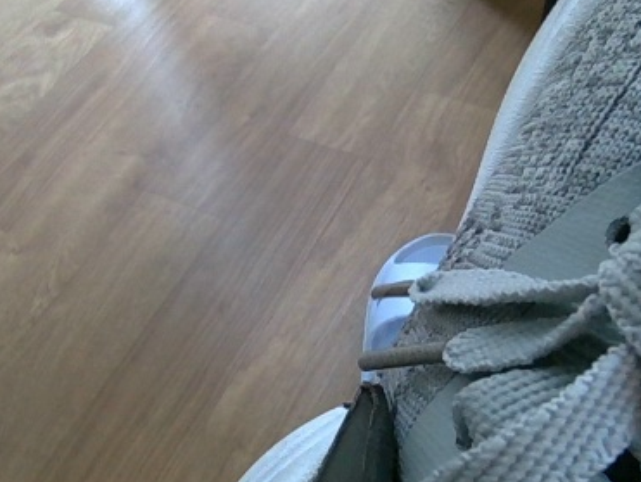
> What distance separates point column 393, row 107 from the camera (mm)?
762 mm
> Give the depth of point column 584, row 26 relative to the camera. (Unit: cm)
11.3 cm
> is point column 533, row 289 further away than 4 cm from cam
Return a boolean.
true
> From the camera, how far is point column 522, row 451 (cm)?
6.3 cm
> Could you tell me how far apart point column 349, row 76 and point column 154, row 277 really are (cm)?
32.9 cm
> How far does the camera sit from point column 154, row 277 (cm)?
65.8 cm
